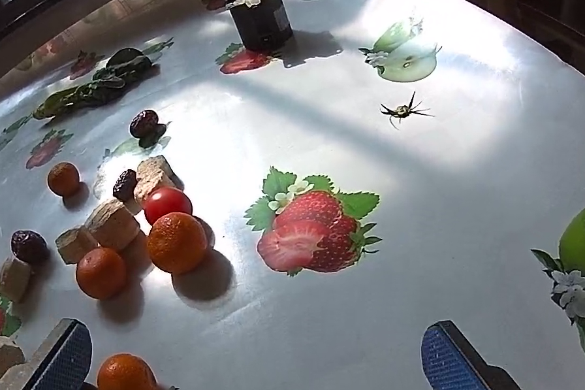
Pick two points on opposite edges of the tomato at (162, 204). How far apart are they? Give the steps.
Real size ≈ 3.0 cm
Opposite edges: (143, 209), (188, 198)
Size in the image = sqrt((188 - 143)^2 + (209 - 198)^2) = 46 px
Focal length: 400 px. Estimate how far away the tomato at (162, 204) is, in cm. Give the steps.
Distance = focal length * real size / size in the image = 400 * 3.0 / 46 = 26.1 cm
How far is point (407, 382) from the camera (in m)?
0.149
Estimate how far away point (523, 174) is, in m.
0.191
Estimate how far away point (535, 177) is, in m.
0.186
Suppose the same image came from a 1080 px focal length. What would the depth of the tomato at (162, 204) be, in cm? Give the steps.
Distance = focal length * real size / size in the image = 1080 * 3.0 / 46 = 70.4 cm
